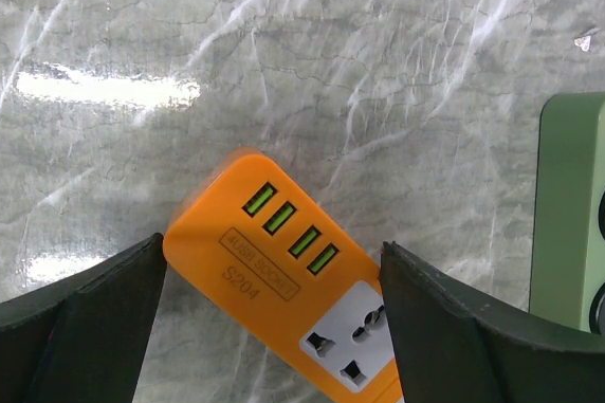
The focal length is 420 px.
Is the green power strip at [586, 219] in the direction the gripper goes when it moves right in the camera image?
Yes

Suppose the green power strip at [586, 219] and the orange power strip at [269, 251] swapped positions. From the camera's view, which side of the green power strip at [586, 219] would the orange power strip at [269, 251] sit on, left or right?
Right

